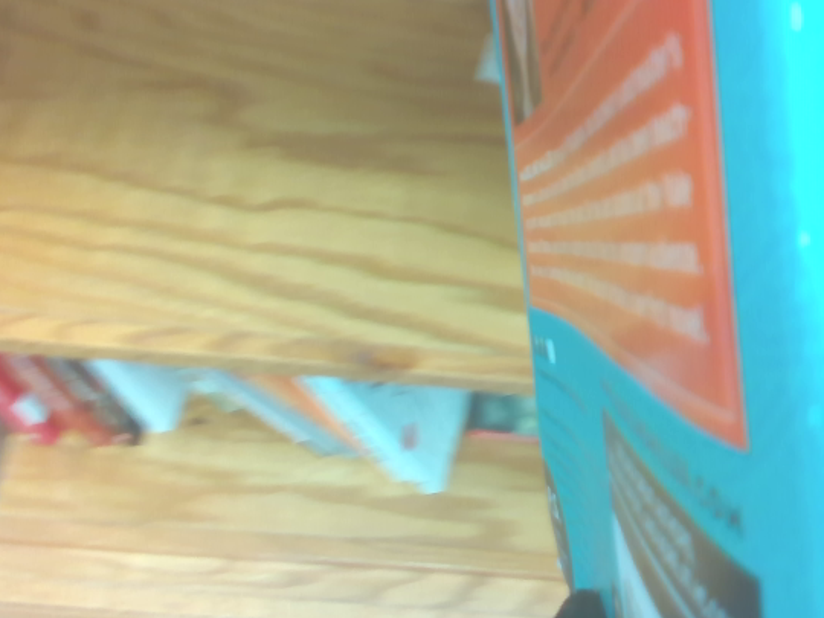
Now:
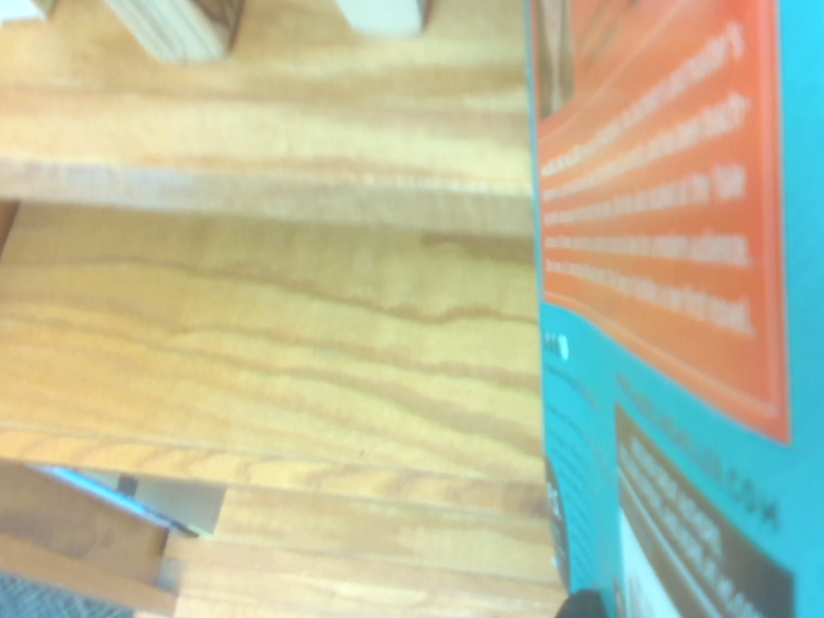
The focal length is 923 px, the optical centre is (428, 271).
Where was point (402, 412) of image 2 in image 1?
[225, 283]
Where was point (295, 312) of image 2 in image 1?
[116, 197]
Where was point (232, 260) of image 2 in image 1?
[50, 150]
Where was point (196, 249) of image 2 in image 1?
[10, 139]
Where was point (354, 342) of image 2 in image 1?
[178, 224]
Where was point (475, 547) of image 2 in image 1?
[275, 508]
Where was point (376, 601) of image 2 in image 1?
[170, 570]
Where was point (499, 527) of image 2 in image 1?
[300, 487]
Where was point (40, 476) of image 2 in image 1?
out of view
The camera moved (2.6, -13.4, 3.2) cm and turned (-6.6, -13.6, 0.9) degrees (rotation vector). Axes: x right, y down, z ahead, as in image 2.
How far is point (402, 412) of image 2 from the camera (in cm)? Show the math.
In image 1: (225, 283)
Lens distortion: small
Corrected for the turn = (225, 283) rotated by (6.6, 13.6, -0.9) degrees = (446, 178)
Disparity in y = 178 - 412 = -234 px
Pixels from centre = 178 - 271 = -93 px
Depth = (focal length * move down - pixels from centre * move ahead) / disparity = (923 * (-13.4) - (-93) * 3.2) / (-234) = (-12368.2 - (-297.6)) / (-234) = -12070.6 / (-234) = 51.6 cm
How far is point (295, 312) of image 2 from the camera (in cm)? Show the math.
In image 1: (116, 197)
Lens distortion: small
Corrected for the turn = (116, 197) rotated by (6.6, 13.6, -0.9) degrees = (341, 98)
Disparity in y = 98 - 312 = -214 px
Pixels from centre = 98 - 271 = -173 px
Depth = (focal length * move down - pixels from centre * move ahead) / disparity = (923 * (-13.4) - (-173) * 3.2) / (-214) = (-12368.2 - (-553.6)) / (-214) = -11814.6 / (-214) = 55.2 cm
